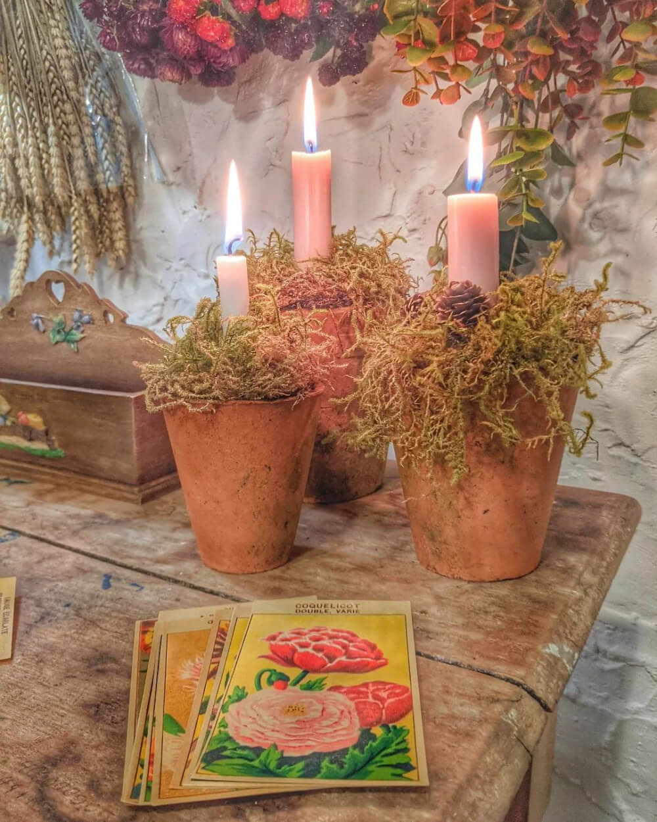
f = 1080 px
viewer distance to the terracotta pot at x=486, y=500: 54.5 centimetres.
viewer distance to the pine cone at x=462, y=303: 51.9 centimetres.
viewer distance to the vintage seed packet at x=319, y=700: 46.4 centimetres.
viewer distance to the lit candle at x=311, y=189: 63.8 centimetres.
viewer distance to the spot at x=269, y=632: 51.0 centimetres.
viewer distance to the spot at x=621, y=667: 75.2 centimetres.
